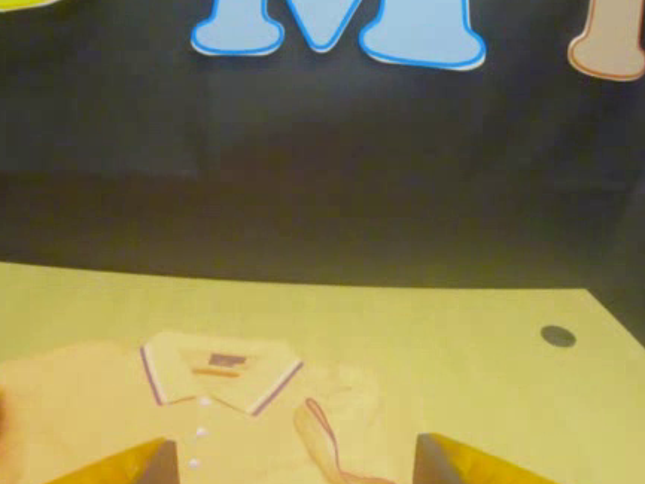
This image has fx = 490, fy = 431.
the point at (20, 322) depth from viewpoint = 0.512 m
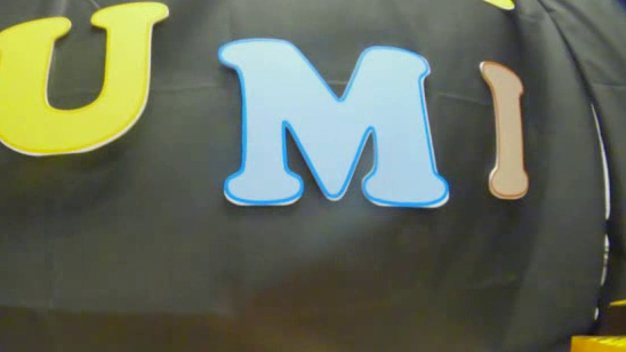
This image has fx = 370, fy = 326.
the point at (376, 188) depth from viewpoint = 0.646 m
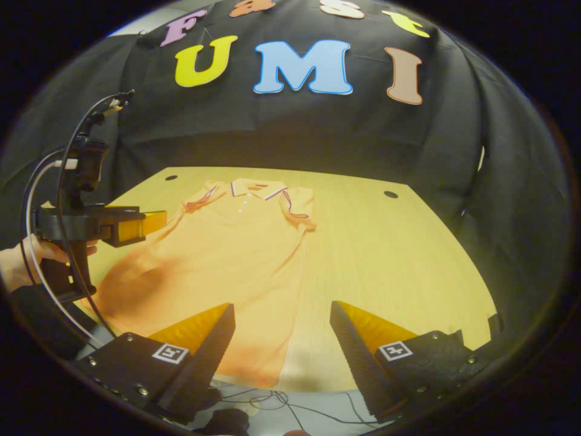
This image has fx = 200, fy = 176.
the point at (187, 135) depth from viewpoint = 0.677 m
